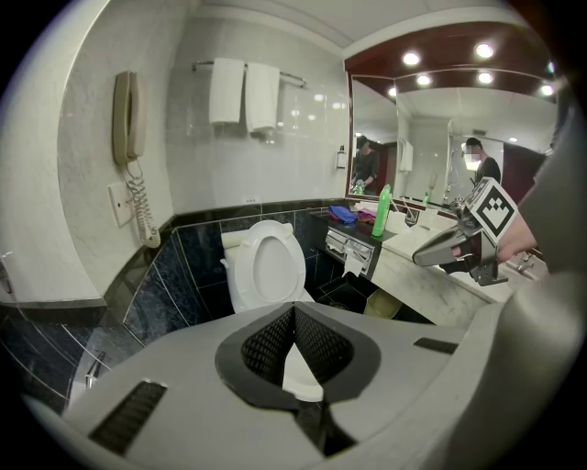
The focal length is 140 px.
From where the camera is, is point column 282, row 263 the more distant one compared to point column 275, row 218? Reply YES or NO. NO
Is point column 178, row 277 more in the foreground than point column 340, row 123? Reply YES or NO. YES
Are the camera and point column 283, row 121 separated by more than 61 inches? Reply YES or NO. NO
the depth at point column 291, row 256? approx. 25.9 inches
